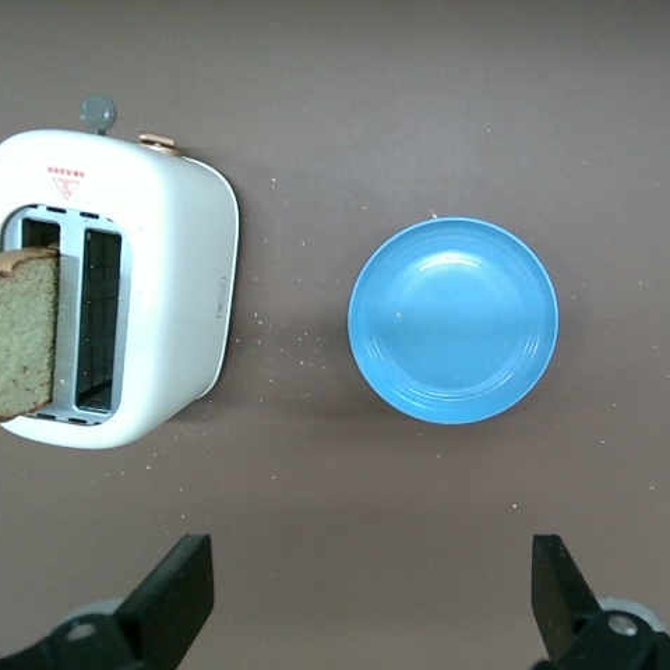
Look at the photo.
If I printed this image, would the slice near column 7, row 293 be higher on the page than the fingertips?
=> Yes.
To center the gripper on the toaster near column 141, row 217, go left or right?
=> Left.
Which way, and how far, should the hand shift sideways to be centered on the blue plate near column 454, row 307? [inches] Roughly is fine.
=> 2in right.
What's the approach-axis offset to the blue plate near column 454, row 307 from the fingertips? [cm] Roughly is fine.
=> 37cm.
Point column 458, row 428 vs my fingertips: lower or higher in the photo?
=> Higher.
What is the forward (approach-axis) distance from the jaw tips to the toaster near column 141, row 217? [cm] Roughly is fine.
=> 20cm.
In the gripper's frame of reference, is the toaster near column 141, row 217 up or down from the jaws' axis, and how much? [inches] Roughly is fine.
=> 5in up.
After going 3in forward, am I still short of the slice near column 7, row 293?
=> Yes.
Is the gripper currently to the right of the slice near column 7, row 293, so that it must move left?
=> Yes.
